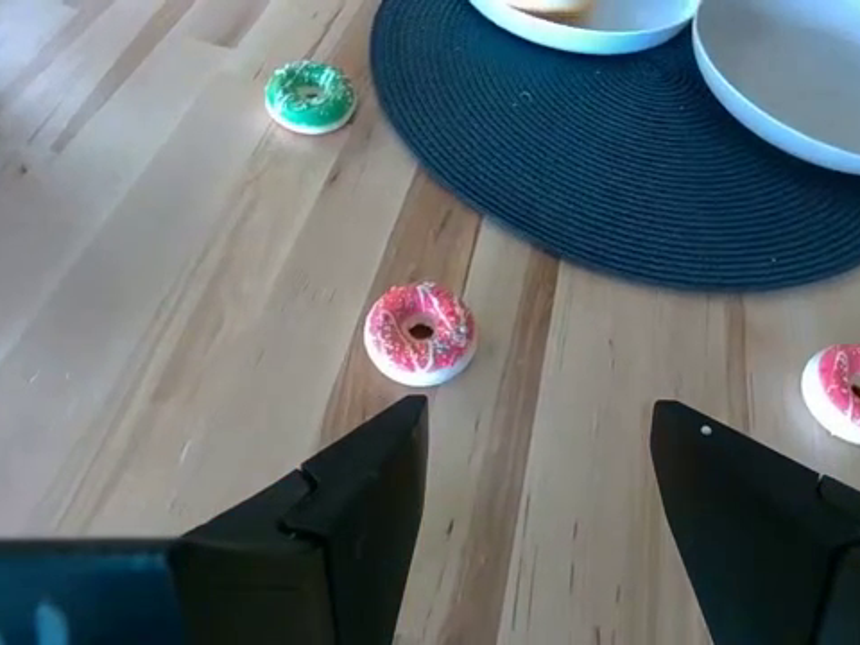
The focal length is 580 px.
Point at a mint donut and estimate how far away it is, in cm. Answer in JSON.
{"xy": [310, 99], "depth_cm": 32.4}
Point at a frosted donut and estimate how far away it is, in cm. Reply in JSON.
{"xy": [857, 382], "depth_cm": 26.7}
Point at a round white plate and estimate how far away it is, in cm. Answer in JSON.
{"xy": [837, 74], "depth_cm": 41.6}
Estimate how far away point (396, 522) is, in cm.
8.2
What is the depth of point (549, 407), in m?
0.260
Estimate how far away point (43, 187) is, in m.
0.287
